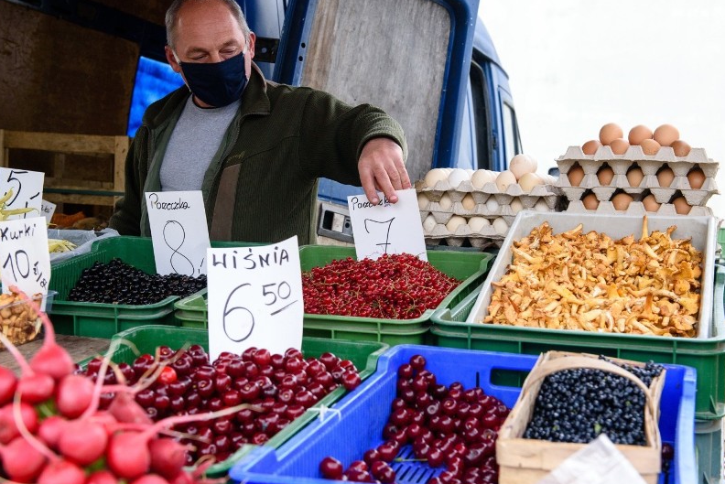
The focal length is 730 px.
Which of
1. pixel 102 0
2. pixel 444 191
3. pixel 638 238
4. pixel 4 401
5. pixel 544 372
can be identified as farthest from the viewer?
pixel 102 0

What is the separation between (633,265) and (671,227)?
0.36 meters

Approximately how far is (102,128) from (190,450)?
568 centimetres

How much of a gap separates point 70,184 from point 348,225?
7.52 feet

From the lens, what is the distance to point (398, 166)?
2908 millimetres

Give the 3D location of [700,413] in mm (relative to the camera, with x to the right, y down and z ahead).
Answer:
(810, 410, 1754)

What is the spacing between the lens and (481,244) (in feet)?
11.6

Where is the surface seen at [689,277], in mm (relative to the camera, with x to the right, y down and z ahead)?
(1154, 126, 2583)

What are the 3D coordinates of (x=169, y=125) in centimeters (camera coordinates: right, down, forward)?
(-100, -60, 381)

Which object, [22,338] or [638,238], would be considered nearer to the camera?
[22,338]

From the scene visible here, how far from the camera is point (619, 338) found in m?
1.91

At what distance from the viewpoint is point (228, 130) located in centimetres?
360

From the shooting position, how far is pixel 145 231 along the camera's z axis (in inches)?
146

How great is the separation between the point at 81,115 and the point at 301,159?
11.9 feet

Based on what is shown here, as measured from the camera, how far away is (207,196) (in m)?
3.52

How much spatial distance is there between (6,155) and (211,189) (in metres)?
2.60

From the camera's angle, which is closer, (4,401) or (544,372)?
(4,401)

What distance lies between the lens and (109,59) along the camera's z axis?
6478mm

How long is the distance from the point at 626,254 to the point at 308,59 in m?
2.37

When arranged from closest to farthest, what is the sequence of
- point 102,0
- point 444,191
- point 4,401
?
point 4,401
point 444,191
point 102,0

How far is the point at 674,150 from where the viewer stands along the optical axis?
326cm

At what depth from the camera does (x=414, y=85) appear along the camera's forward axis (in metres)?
5.14

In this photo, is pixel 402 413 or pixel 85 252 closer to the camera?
pixel 402 413
